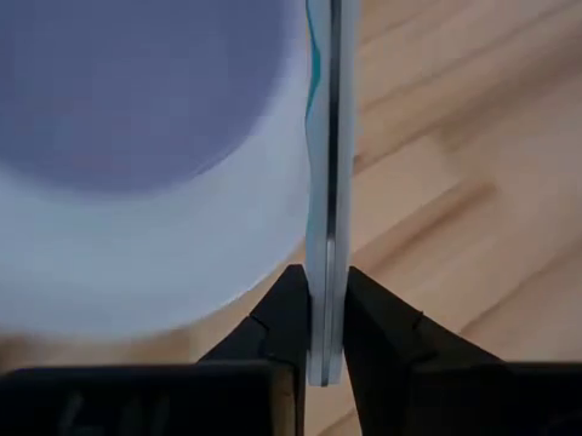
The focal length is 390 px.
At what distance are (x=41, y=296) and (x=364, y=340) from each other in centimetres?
18.2

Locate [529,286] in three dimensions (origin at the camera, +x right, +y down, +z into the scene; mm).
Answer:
(178, 51, 292)

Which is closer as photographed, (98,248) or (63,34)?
(63,34)

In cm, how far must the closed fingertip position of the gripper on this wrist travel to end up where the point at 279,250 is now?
11.3

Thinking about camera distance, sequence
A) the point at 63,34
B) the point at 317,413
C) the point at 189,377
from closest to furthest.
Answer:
the point at 189,377, the point at 63,34, the point at 317,413

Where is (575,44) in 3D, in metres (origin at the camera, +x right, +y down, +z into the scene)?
(0.211, -0.129, 0.290)

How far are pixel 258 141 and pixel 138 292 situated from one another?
0.107m

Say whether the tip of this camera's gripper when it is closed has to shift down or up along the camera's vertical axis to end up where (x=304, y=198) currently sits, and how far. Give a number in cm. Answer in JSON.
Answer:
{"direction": "up", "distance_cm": 3.2}

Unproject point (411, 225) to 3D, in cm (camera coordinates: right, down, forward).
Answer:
(8.2, 0.5, 26.7)

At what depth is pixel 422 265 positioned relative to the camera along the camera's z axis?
27.0cm

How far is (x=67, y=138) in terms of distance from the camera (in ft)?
0.529

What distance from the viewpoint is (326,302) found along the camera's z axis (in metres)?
0.086

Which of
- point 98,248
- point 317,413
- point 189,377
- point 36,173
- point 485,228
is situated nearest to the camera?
point 189,377

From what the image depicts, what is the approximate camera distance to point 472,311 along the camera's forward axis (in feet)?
0.924

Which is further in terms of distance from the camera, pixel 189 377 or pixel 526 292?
pixel 526 292

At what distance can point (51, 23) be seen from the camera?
0.607 ft

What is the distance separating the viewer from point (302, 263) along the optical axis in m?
0.247

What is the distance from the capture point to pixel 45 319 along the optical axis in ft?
0.634

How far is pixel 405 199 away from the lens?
26.5cm

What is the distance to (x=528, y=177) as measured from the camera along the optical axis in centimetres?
28.7

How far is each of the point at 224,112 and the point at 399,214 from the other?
14.3 centimetres

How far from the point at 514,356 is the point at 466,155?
0.156m

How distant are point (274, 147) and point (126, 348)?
0.146 meters

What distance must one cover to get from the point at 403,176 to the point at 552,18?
0.165m

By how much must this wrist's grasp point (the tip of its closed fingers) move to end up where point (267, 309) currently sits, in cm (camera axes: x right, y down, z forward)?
(-1.4, -0.2, -3.2)

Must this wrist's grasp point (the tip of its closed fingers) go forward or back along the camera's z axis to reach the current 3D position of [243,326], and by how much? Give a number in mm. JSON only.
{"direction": "back", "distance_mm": 39}

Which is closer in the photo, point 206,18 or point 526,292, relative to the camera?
point 206,18
